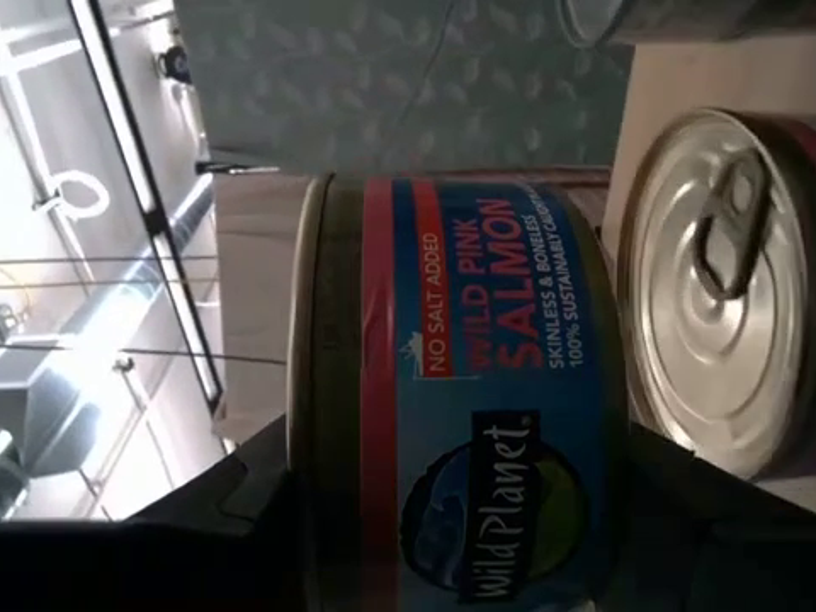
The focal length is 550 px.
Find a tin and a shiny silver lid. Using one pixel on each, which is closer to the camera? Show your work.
Tin: at (777, 254), depth ≈ 10.1 cm
Shiny silver lid: at (714, 300), depth ≈ 12.5 cm
Depths: 10.1 < 12.5
Closer: tin
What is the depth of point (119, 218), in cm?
305.4
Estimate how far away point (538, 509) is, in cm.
7.3
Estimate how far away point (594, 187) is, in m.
1.59
